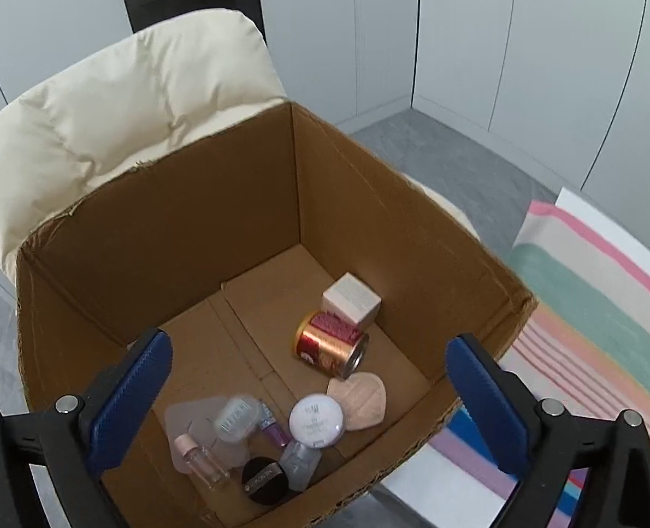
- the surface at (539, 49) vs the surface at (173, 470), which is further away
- The surface at (539, 49).
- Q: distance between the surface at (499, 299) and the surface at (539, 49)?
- 1161 mm.
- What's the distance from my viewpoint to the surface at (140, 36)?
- 350 mm.
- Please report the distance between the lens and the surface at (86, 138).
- 350 mm.
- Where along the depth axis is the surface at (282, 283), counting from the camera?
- 431 mm.
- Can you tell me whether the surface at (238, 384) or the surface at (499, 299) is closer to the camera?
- The surface at (499, 299).
